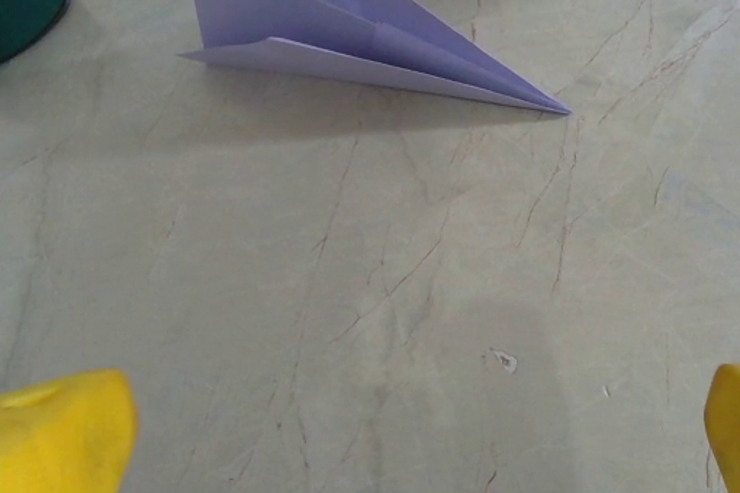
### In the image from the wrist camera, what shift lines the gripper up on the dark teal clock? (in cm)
24.4 cm to the left, 2.3 cm up

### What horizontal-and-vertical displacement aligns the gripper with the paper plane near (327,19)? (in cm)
4.0 cm to the left, 2.6 cm up

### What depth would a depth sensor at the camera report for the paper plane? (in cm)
26.2 cm

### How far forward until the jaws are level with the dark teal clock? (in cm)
28.8 cm

